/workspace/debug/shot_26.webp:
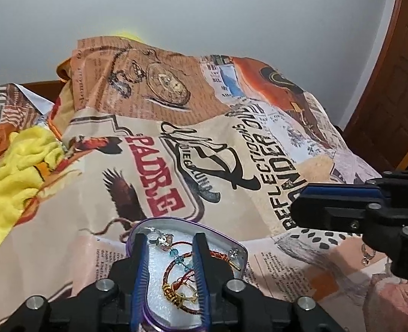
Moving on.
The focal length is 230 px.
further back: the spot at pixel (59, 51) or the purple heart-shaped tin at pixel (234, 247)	spot at pixel (59, 51)
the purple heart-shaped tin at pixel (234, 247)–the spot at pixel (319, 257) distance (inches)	3.5
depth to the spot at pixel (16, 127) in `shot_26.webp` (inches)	22.6
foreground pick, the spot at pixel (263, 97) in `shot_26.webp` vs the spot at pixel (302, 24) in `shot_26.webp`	spot at pixel (263, 97) in `shot_26.webp`
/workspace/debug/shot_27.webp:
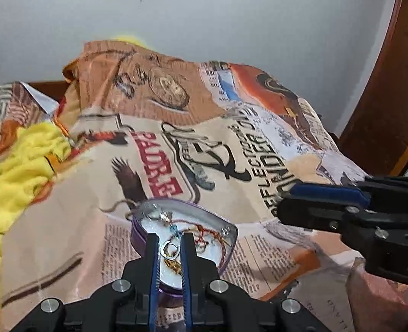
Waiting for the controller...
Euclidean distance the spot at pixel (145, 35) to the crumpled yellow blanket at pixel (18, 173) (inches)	48.6
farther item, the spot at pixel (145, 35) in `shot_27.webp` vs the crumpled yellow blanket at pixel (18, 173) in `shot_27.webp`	spot at pixel (145, 35) in `shot_27.webp`
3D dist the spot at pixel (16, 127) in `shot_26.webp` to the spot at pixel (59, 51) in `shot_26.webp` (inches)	30.5
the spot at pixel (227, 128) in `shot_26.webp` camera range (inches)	15.9
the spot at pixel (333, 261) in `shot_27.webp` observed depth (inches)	8.3
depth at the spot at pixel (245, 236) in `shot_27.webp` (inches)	10.2
